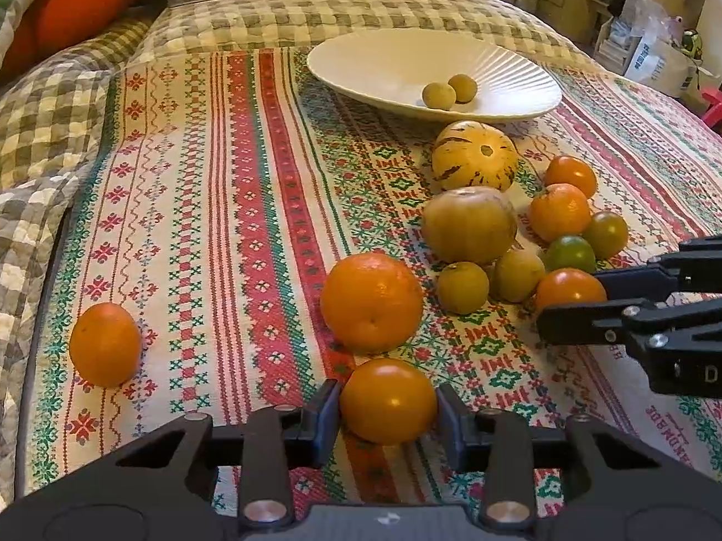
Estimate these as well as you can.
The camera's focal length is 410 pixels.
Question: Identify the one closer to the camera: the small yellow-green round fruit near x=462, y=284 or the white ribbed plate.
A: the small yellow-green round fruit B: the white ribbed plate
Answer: A

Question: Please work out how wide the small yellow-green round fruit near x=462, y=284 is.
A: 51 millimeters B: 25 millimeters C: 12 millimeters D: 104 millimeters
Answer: B

